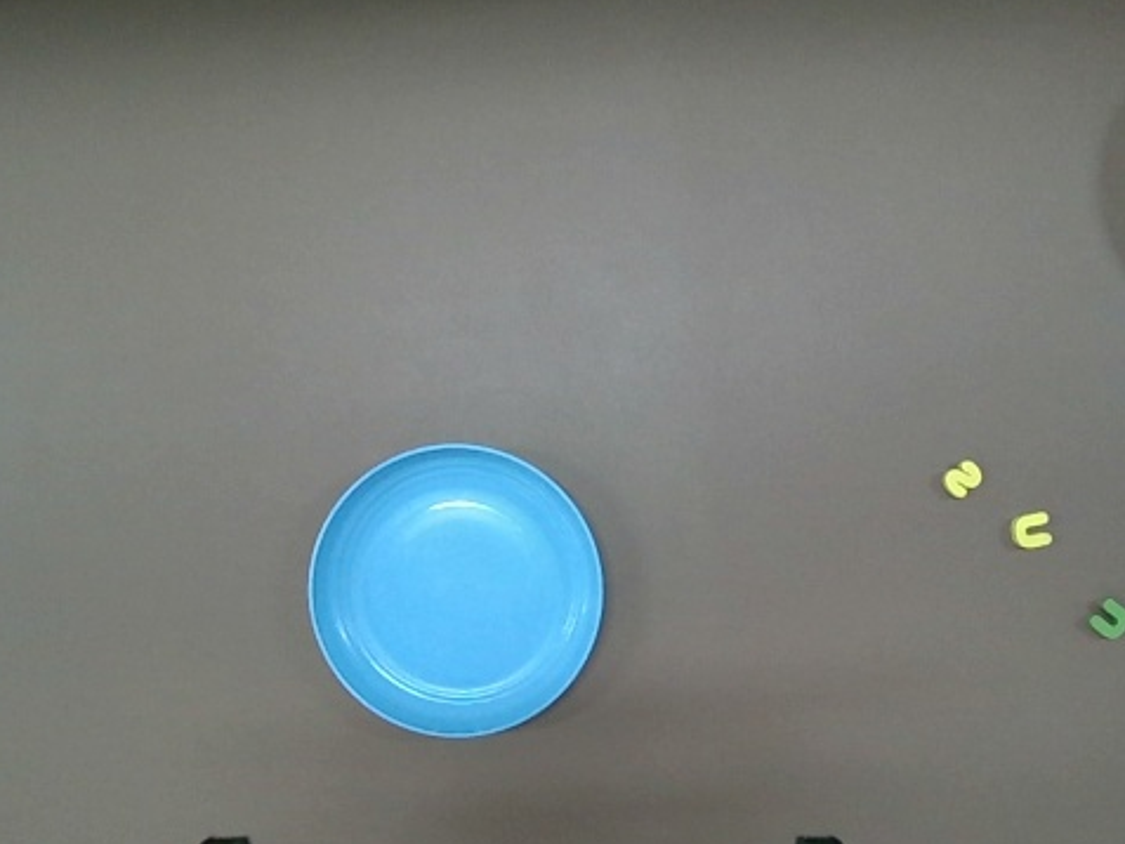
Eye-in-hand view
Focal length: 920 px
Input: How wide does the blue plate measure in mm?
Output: 197 millimetres
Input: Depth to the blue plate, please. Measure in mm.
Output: It's about 630 millimetres away.
